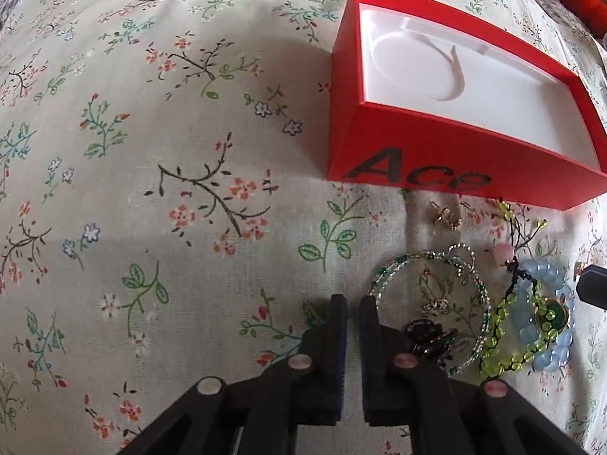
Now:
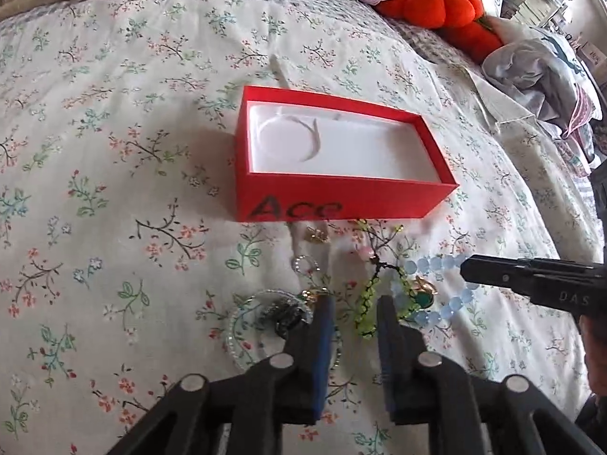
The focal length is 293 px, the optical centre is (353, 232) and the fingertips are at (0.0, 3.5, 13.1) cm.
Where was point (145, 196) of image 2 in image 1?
[183, 129]
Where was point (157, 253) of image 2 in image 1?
[186, 223]
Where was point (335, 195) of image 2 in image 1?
[484, 159]
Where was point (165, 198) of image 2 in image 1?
[213, 132]
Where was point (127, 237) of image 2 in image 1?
[143, 194]
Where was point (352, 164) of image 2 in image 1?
[504, 120]
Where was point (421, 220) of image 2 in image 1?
[563, 215]
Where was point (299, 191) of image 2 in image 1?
[434, 144]
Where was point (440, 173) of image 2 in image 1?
[599, 155]
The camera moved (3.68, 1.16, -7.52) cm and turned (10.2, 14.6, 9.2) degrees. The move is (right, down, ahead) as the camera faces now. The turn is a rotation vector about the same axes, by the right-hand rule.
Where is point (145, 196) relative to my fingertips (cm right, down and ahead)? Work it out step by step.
Same point in image 1: (183, 129)
Lens distortion: too large to triangulate
Depth by eye ≈ 16.9 cm
Right of the camera ≈ -14.8 cm
Down from the camera ≈ -2.6 cm
From the fingertips = (right, down, depth) − fingertips = (-14.8, -2.6, 16.9) − (0.0, 3.5, 13.1) = (-14.8, -6.1, 3.8) cm
If I closed now, would that point be between the fingertips? no
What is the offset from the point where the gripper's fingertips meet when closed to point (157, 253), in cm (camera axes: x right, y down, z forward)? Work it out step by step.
Same point in image 1: (186, 223)
Lens distortion: too large to triangulate
Depth by eye ≈ 15.8 cm
Right of the camera ≈ -12.6 cm
Down from the camera ≈ 1.4 cm
From the fingertips = (right, down, depth) − fingertips = (-12.6, 1.4, 15.8) − (0.0, 3.5, 13.1) = (-12.6, -2.1, 2.7) cm
If I closed now, would that point be between the fingertips? no
